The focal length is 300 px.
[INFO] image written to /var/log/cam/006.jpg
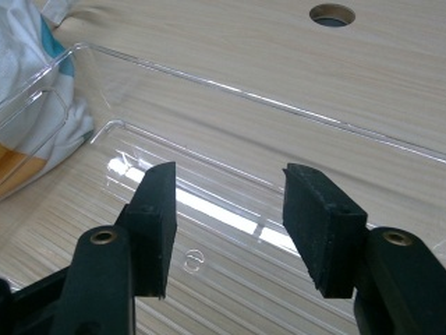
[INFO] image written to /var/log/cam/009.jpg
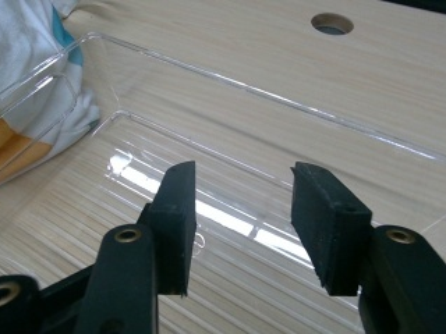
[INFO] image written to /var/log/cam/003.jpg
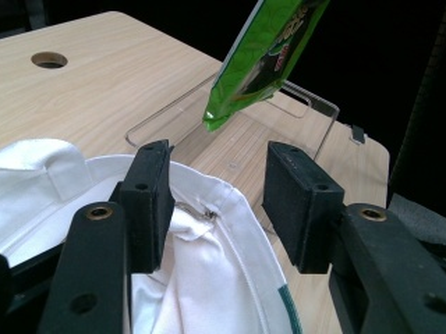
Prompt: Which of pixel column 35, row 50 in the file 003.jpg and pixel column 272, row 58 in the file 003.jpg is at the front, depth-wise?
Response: pixel column 272, row 58 in the file 003.jpg

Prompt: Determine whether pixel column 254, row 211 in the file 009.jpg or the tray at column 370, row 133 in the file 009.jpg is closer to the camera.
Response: pixel column 254, row 211 in the file 009.jpg

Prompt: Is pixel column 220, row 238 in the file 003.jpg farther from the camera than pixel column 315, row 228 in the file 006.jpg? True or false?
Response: True

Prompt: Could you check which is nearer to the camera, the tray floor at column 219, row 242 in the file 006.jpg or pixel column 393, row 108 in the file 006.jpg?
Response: tray floor at column 219, row 242 in the file 006.jpg

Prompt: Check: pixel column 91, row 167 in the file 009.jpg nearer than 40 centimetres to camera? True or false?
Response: True

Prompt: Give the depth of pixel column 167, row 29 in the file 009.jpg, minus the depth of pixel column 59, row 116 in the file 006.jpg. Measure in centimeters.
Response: 12.1

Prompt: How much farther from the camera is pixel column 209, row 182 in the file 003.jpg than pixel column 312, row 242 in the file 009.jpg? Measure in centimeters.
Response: 12.9

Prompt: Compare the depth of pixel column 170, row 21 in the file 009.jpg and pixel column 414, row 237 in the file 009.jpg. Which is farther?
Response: pixel column 170, row 21 in the file 009.jpg

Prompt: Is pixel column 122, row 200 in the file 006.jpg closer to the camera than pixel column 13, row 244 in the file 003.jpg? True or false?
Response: False

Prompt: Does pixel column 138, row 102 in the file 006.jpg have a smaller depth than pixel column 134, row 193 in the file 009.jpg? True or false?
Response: False

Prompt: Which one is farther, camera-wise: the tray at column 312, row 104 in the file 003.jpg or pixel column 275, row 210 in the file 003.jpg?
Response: tray at column 312, row 104 in the file 003.jpg

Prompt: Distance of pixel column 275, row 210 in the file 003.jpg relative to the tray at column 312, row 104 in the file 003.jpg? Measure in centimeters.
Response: 37.0

